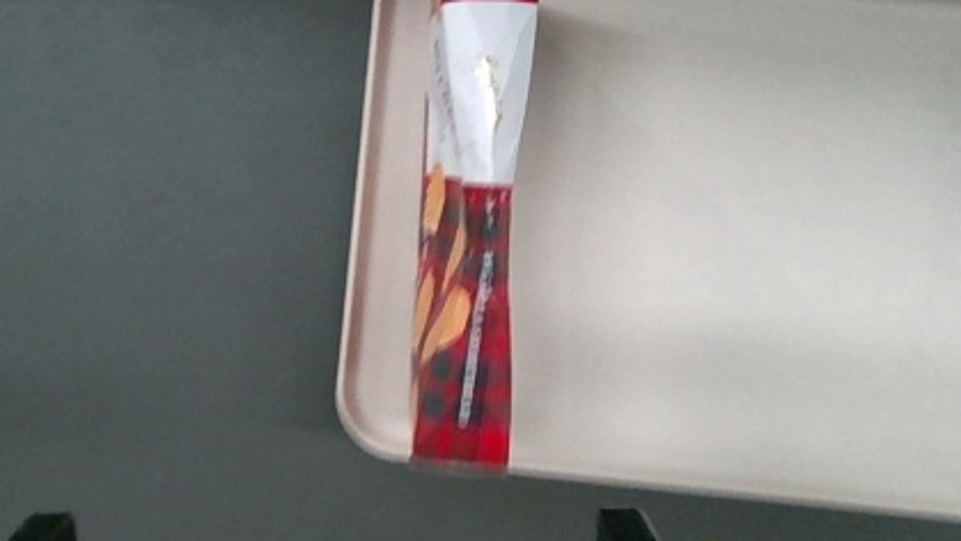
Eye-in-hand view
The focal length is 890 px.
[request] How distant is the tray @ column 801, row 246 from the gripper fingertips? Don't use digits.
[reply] Thirty-seven centimetres.
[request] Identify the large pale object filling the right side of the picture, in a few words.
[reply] A shallow beige tray
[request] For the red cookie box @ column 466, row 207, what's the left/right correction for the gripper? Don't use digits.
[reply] Right: four centimetres.
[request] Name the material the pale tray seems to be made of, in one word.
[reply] Plastic
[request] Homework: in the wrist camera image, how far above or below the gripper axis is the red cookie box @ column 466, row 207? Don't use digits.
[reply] Up: three centimetres.
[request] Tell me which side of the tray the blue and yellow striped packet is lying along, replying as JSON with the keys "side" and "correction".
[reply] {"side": "left", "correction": "The packet is not blue and yellow striped; it is white at one end and red and black checked at the other."}
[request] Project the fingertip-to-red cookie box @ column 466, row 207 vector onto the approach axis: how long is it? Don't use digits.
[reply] Twenty-one centimetres.
